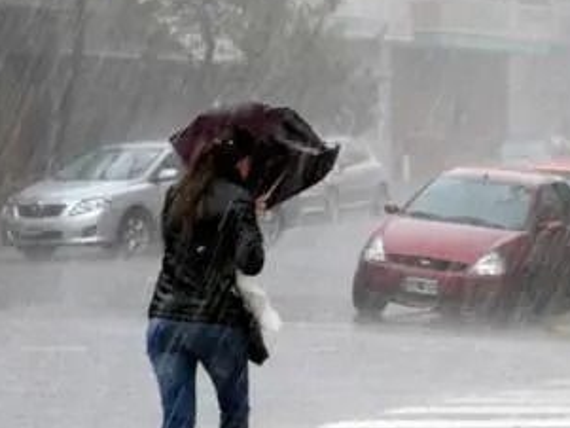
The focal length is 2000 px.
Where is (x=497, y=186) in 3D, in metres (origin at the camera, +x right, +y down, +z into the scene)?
(2.19, -0.28, 20.67)

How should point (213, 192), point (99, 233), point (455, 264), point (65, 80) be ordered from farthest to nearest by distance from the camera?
point (65, 80) → point (99, 233) → point (455, 264) → point (213, 192)

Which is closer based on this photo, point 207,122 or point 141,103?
point 207,122

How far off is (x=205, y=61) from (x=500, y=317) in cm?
1927

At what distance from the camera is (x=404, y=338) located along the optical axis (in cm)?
1811

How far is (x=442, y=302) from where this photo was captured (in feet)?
62.6

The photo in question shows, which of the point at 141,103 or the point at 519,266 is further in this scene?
the point at 141,103

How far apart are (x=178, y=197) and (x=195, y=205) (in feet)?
0.30

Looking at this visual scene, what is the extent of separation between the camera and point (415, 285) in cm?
1913

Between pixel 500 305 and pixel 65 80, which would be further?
pixel 65 80

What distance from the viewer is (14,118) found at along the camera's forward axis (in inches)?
1474

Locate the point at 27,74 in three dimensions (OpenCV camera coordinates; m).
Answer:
(-4.79, -2.59, 37.24)

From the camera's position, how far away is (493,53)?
194 feet

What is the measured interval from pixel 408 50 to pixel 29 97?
20307mm

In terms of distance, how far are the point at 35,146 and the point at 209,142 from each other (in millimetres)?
30597

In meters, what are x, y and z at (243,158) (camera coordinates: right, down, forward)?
(-0.16, -0.21, 7.63)

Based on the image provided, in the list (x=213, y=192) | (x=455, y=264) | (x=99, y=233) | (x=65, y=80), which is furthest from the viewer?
(x=65, y=80)

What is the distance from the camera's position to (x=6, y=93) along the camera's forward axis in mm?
37140

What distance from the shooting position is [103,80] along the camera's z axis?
1569 inches

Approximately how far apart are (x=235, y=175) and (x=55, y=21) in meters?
29.5

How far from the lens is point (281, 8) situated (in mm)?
38409

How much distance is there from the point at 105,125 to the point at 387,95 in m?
16.8

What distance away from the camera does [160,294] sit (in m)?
7.62
